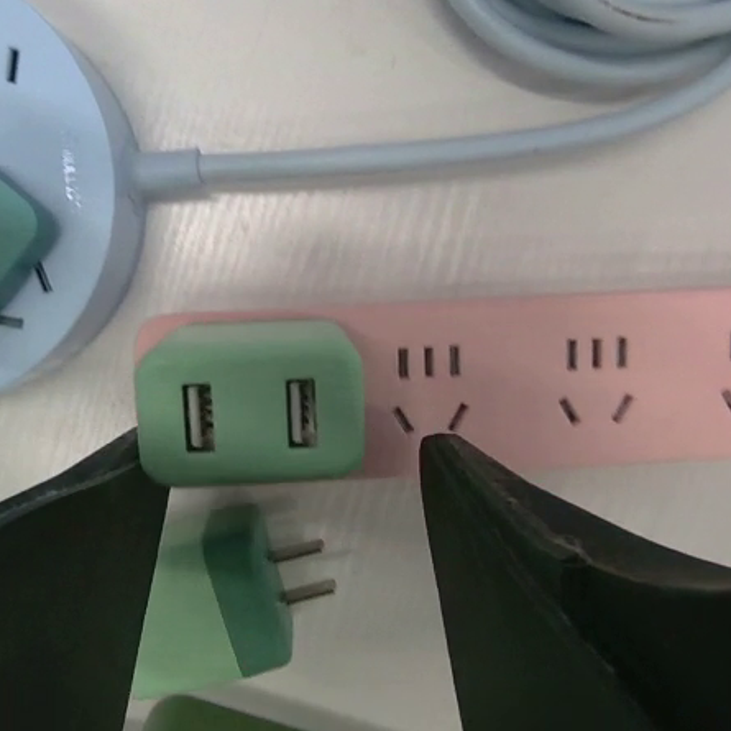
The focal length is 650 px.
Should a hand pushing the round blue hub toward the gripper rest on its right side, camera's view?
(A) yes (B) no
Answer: (B)
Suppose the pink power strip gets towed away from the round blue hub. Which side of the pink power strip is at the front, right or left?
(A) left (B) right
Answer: (B)
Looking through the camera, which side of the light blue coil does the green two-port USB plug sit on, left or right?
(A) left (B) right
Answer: (A)
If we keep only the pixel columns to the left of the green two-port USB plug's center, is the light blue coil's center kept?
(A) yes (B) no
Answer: (B)
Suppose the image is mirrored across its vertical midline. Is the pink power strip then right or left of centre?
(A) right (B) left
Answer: (B)
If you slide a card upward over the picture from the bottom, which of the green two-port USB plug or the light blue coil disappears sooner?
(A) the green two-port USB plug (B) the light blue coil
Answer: (A)
